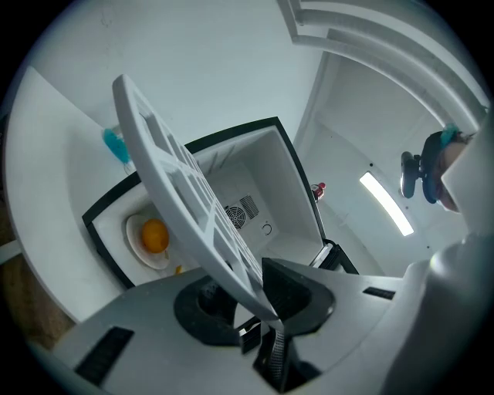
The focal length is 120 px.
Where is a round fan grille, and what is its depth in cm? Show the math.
Position in the image: (235, 214)
Endpoints: (231, 206), (243, 225)
Size in the image = √((243 − 231)² + (225 − 206)²) = 22 px
Actual size ≈ 8.0 cm
Distance from the camera = focal length × actual size / size in the image = 120 × 8.0 / 22 = 43.6 cm
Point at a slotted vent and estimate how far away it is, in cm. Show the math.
Position in the image: (248, 204)
Endpoints: (244, 197), (255, 215)
Size in the image = √((255 − 244)² + (215 − 197)²) = 21 px
Actual size ≈ 8.1 cm
Distance from the camera = focal length × actual size / size in the image = 120 × 8.1 / 21 = 46.3 cm
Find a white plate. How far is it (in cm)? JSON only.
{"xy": [157, 261], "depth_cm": 20.8}
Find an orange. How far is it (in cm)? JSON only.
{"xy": [155, 234], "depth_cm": 21.1}
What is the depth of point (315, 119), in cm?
162.5
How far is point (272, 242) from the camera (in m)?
0.452
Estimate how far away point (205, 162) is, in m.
0.224
